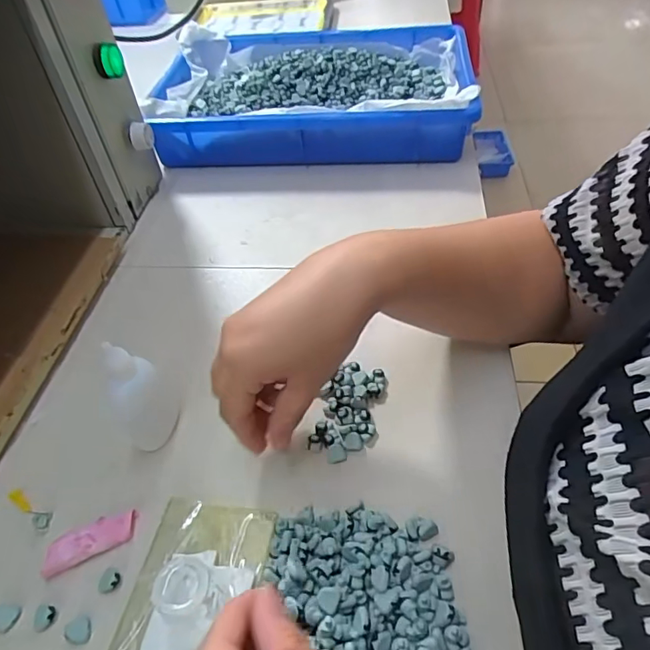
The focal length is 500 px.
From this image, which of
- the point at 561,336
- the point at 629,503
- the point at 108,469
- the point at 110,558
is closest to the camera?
the point at 629,503

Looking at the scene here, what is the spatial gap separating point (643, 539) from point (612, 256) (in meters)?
0.167

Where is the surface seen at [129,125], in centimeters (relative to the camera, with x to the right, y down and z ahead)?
(-19.0, -19.4, 48.7)

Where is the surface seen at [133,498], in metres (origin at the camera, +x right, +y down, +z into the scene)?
(-0.121, 0.110, 0.318)

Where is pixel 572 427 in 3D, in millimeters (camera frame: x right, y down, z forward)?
(109, 45, 221)

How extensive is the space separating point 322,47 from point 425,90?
157mm

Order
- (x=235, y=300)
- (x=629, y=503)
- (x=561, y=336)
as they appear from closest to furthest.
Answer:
(x=629, y=503) < (x=561, y=336) < (x=235, y=300)

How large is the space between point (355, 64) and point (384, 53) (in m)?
0.043

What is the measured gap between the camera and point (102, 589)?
28.0 cm

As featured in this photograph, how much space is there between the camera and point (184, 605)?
23.4 cm

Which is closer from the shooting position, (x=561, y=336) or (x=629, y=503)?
(x=629, y=503)

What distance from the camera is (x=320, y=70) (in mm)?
651

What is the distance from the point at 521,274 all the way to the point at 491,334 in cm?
5.0

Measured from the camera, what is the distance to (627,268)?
0.282 metres

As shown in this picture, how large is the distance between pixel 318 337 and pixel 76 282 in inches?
11.41

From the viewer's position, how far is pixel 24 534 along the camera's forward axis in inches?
12.03

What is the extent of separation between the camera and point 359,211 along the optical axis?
517mm

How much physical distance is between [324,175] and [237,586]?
16.68 inches

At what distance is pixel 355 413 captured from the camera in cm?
34.2

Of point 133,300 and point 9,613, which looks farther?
point 133,300

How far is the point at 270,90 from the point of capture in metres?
0.621

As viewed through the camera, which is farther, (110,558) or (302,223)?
(302,223)

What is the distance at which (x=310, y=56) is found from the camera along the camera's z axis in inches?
25.93
